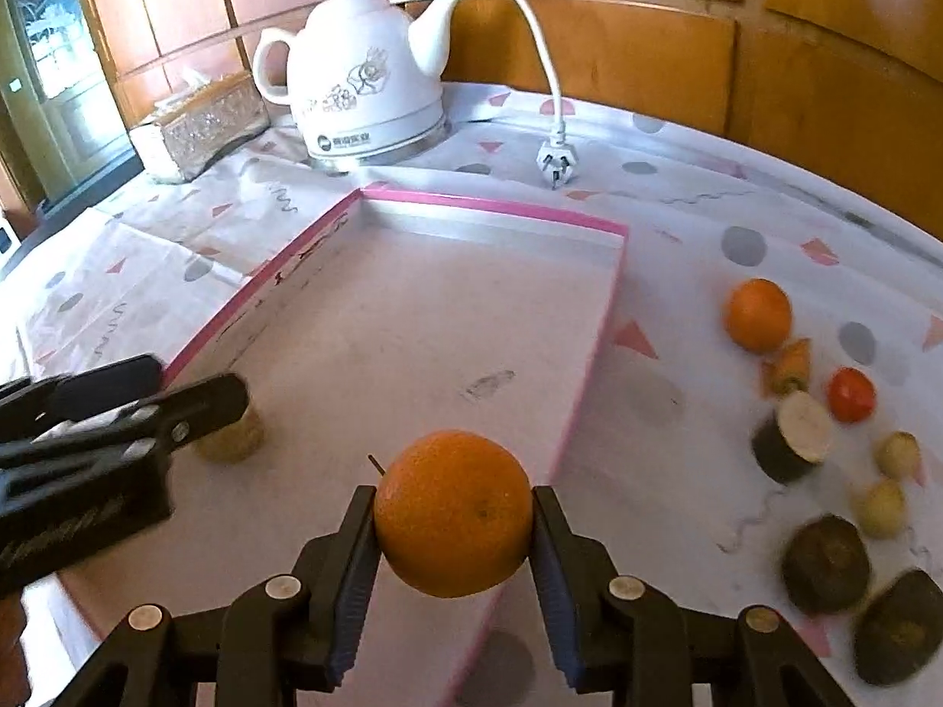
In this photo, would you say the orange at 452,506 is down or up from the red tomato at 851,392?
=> down
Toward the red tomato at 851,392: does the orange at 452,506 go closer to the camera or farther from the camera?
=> farther
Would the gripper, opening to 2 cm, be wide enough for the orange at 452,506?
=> nope
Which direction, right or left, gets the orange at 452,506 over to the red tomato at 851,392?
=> right
